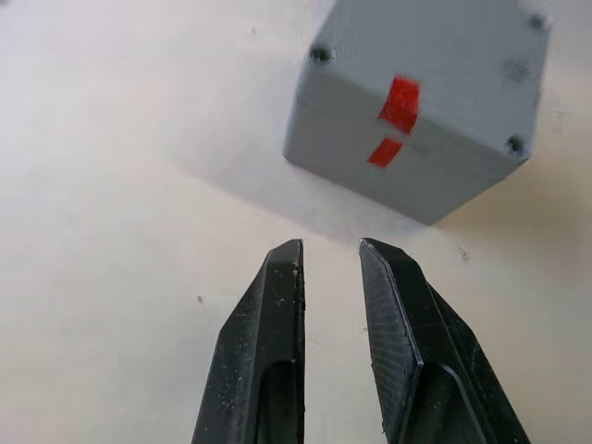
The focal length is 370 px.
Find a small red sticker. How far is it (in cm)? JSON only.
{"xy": [401, 105], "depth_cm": 11.0}
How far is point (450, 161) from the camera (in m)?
0.122
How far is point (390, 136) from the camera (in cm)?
12.2
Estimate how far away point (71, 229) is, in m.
0.131
